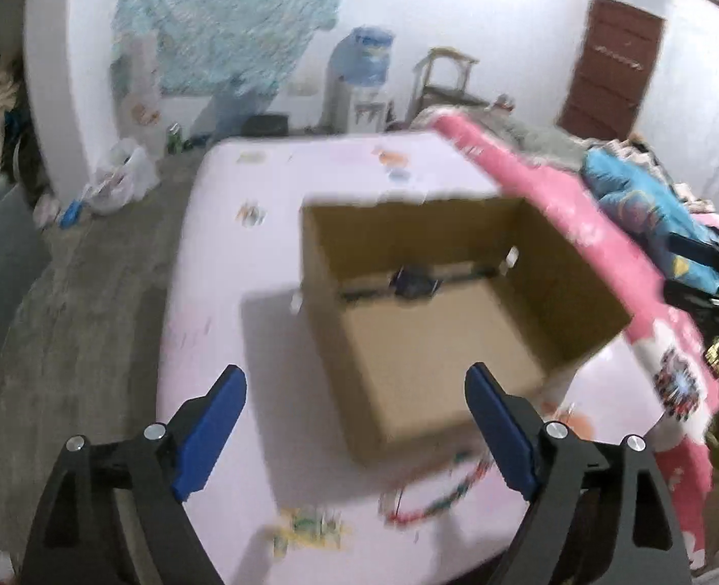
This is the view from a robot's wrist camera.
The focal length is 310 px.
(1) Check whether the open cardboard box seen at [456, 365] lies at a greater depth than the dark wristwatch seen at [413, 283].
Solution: no
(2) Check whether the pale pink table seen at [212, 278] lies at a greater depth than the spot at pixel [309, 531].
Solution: yes
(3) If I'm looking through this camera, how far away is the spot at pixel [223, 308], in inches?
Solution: around 12.6 inches
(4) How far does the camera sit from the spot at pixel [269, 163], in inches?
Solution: around 21.6 inches
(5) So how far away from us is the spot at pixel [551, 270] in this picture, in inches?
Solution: around 13.2 inches
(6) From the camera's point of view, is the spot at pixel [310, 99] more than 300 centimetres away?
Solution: no
